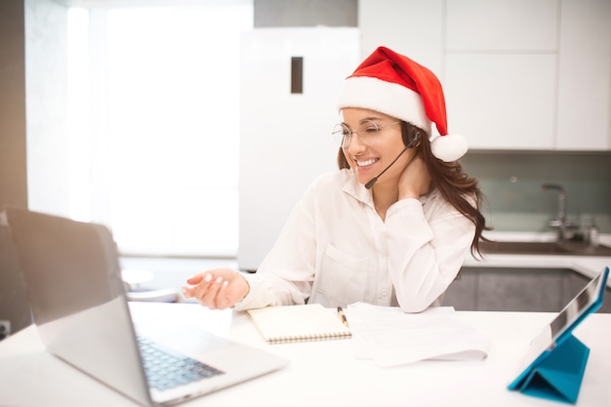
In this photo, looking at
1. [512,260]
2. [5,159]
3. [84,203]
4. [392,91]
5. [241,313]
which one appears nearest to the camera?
[241,313]

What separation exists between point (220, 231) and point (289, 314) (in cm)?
306

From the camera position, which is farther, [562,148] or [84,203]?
[84,203]

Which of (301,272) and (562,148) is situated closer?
(301,272)

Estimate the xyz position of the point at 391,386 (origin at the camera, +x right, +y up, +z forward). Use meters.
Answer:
(0.13, -0.28, 0.75)

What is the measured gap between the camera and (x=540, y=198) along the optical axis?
10.2 feet

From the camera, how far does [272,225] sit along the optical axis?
8.76ft

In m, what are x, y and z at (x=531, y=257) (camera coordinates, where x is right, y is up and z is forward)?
(1.16, -0.27, 2.49)

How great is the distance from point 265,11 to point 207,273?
2.69 meters

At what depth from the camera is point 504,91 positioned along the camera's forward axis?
2.70 meters

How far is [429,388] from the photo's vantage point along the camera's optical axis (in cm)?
74

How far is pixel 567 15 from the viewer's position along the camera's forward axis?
8.68ft

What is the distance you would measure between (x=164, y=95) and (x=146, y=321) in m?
3.25

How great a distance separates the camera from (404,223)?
1263 mm

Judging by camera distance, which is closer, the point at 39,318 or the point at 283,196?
the point at 39,318

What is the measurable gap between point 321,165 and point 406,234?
4.76 ft

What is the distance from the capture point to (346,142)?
135cm

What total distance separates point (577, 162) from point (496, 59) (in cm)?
93

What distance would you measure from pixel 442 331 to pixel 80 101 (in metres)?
3.76

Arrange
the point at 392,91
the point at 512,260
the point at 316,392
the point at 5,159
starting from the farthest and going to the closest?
the point at 5,159
the point at 512,260
the point at 392,91
the point at 316,392

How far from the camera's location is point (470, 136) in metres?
2.74

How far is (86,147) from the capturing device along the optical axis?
3.99 m

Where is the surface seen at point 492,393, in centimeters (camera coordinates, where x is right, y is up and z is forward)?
(28, -29, 73)
